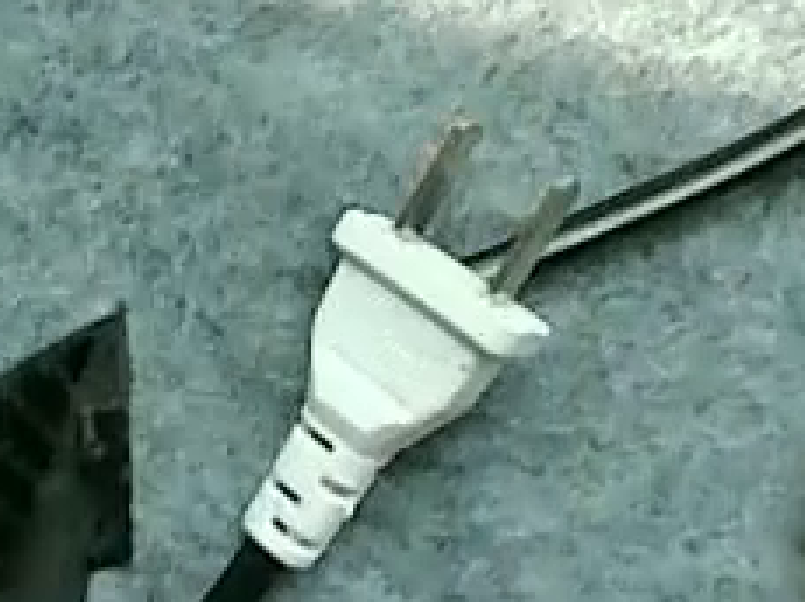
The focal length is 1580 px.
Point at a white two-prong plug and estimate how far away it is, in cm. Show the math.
Position in the image: (418, 330)
Opposite edges: (333, 279), (463, 415)
Span in the image = √((463 − 333)² + (415 − 279)²) = 188 px
Physical span ≈ 2.0 cm
Distance = focal length × physical span ÷ span in the image = 1580 × 2.0 ÷ 188 = 16.8 cm
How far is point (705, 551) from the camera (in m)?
0.185
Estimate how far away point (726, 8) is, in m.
0.185
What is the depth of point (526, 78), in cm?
18.2
